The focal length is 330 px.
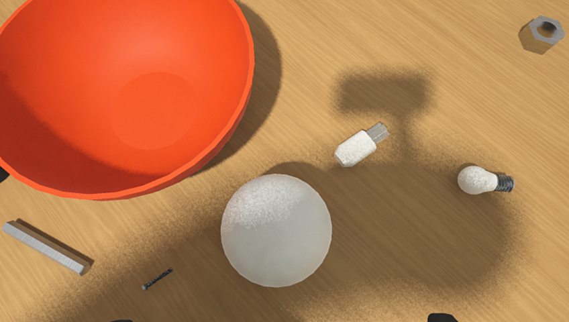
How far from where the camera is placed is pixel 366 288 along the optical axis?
222 millimetres

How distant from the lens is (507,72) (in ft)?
0.897

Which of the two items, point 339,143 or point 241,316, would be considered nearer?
point 241,316

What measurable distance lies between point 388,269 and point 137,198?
0.185m

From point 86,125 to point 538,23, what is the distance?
37.0 cm

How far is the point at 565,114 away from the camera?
10.25 inches

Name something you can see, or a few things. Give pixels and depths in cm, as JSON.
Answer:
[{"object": "plug", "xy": [360, 145], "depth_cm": 24.2}, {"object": "bulb", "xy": [484, 181], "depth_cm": 22.4}, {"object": "ball", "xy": [276, 230], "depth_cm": 17.0}, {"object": "bolt", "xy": [156, 280], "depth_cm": 22.2}, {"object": "nut", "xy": [545, 29], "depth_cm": 27.9}, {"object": "bowl", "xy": [120, 92], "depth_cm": 26.9}]

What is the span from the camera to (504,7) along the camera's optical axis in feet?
0.967

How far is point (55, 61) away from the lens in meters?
0.248

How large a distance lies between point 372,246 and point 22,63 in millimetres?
274

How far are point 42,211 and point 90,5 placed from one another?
156 mm

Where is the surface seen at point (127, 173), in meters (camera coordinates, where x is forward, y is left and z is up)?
(0.236, 0.112, -0.009)

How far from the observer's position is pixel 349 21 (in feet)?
0.962

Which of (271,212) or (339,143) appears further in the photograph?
(339,143)

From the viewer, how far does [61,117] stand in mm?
246

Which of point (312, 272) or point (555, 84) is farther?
point (555, 84)

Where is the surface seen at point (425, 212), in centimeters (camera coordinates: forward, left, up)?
(23.7, -10.0, -3.7)

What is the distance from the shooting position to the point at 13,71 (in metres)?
0.225
